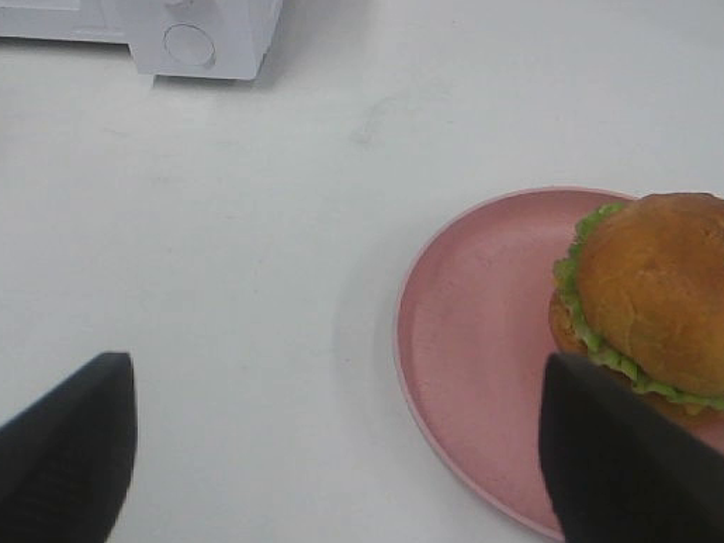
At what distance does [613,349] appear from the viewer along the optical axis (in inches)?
13.38

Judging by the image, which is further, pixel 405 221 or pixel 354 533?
pixel 405 221

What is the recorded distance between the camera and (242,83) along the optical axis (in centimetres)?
53.5

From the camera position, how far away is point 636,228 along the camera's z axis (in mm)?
336

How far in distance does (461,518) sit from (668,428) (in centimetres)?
27.1

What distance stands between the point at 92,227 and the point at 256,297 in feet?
0.411

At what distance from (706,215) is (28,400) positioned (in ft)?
1.174

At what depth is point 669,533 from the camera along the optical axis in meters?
0.085

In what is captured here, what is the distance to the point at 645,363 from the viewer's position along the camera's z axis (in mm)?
326

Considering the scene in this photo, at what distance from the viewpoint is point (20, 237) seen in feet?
1.472

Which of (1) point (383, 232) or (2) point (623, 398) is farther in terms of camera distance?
(1) point (383, 232)

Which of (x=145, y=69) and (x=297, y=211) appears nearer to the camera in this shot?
(x=297, y=211)

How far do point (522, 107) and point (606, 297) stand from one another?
230 millimetres

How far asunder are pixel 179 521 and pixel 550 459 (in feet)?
0.902

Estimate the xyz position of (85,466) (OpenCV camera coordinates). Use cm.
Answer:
(-3.7, 2.6, 9.7)

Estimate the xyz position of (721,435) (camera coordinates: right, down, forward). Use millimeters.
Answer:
(179, 81, 366)

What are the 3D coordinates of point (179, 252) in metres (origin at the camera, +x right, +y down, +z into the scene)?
(-0.116, -0.012, 0.442)

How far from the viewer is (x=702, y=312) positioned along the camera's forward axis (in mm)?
311

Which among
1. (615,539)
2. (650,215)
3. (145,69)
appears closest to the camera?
(615,539)

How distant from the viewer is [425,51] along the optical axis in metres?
0.555

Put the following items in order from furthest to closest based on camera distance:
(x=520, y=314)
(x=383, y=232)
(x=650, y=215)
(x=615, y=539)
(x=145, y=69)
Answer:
(x=145, y=69), (x=383, y=232), (x=520, y=314), (x=650, y=215), (x=615, y=539)

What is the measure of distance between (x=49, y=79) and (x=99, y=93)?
0.152 feet

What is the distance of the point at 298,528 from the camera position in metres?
0.348
